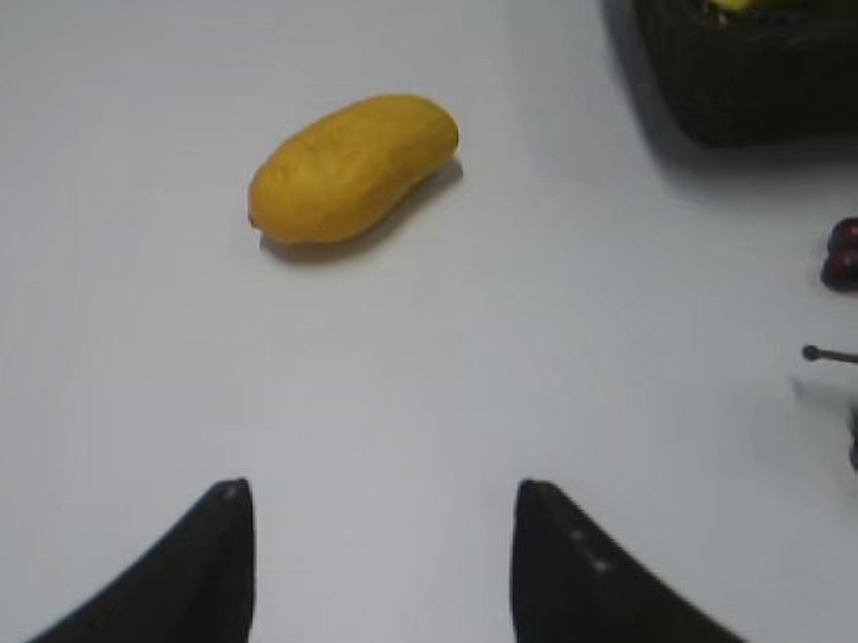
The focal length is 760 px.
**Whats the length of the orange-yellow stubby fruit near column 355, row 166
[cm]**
10.8 centimeters

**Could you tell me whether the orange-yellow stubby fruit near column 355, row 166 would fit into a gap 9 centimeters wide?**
yes

